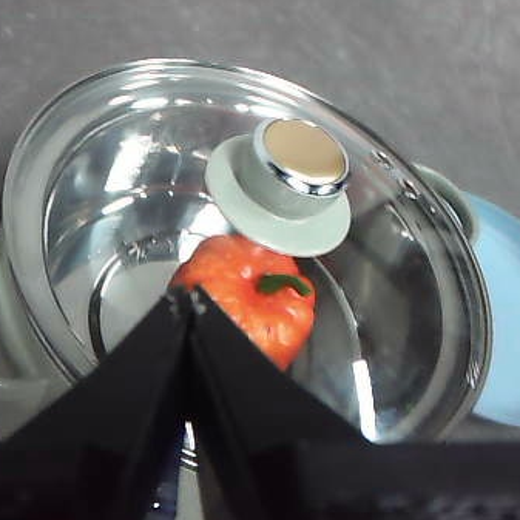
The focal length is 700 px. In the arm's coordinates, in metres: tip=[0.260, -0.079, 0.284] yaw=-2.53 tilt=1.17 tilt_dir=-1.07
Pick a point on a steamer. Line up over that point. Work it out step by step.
Steamer: at (8, 314)
Spot straight below the gripper: below the picture
Gap right in the picture ≈ -0.038 m
Gap up in the picture ≈ 0.090 m
Picture right, in the arm's axes = (cos(yaw), sin(yaw)) = (cos(-2.53), sin(-2.53)) = (-0.819, -0.574)
Picture up, in the arm's axes = (-sin(yaw), cos(yaw)) = (0.574, -0.819)
Move = gap right × picture right + gap up × picture up = -0.038 × (-0.819, -0.574) + 0.090 × (0.574, -0.819) = (0.083, -0.052) m
Goal = tip + move = (0.260, -0.079) + (0.083, -0.052) = (0.343, -0.131) m
Length of the move = √(0.083² + (-0.052)²) = 0.098 m
Lined up to begin with (within 0.02 m)? 0.098 ≥ 0.02, so no
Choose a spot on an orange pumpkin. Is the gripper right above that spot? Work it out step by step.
Orange pumpkin: at (252, 298)
Spot straight below the gripper: below the picture
Gap right in the picture ≈ 0.077 m
Gap up in the picture ≈ 0.131 m
Picture right, in the arm's axes = (cos(yaw), sin(yaw)) = (cos(-2.53), sin(-2.53)) = (-0.819, -0.574)
Picture up, in the arm's axes = (-sin(yaw), cos(yaw)) = (0.574, -0.819)
Move = gap right × picture right + gap up × picture up = 0.077 × (-0.819, -0.574) + 0.131 × (0.574, -0.819) = (0.012, -0.151) m
Goal = tip + move = (0.260, -0.079) + (0.012, -0.151) = (0.272, -0.230) m
Length of the move = √(0.012² + (-0.151)²) = 0.151 m
Lined up (within 0.02 m)? 0.151 ≥ 0.02, so no
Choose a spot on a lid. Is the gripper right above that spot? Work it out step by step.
Lid: at (300, 175)
Spot straight below the gripper: below the picture
Gap right in the picture ≈ 0.067 m
Gap up in the picture ≈ 0.127 m
Picture right, in the arm's axes = (cos(yaw), sin(yaw)) = (cos(-2.53), sin(-2.53)) = (-0.819, -0.574)
Picture up, in the arm's axes = (-sin(yaw), cos(yaw)) = (0.574, -0.819)
Move = gap right × picture right + gap up × picture up = 0.067 × (-0.819, -0.574) + 0.127 × (0.574, -0.819) = (0.018, -0.142) m
Goal = tip + move = (0.260, -0.079) + (0.018, -0.142) = (0.278, -0.221) m
Length of the move = √(0.018² + (-0.142)²) = 0.143 m
Lined up (within 0.02 m)? 0.143 ≥ 0.02, so no
